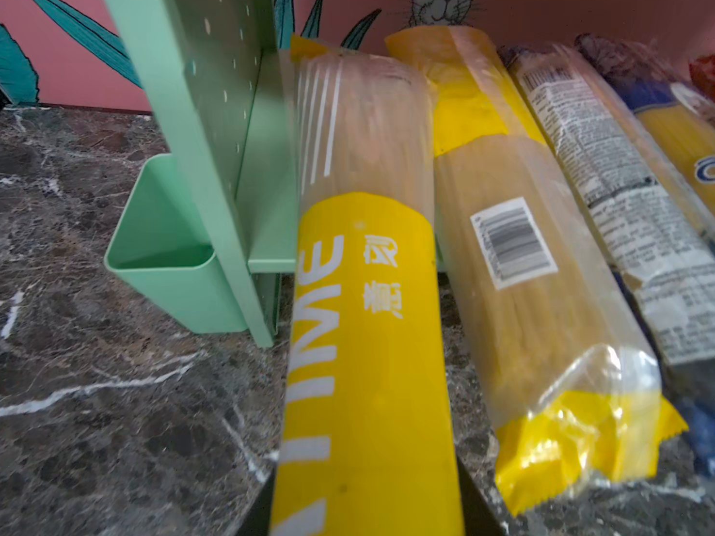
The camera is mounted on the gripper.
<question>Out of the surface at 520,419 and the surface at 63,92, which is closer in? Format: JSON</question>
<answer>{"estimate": "surface at 520,419"}</answer>
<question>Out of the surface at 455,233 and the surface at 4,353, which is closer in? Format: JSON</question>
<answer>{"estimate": "surface at 455,233"}</answer>
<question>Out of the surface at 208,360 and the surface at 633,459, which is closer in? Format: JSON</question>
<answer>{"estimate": "surface at 633,459"}</answer>
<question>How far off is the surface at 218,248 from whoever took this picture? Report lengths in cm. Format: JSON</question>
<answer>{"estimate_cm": 15.3}</answer>
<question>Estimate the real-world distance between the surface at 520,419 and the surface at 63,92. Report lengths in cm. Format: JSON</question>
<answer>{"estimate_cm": 58.8}</answer>
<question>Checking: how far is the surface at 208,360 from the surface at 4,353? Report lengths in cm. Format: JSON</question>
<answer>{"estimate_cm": 15.0}</answer>
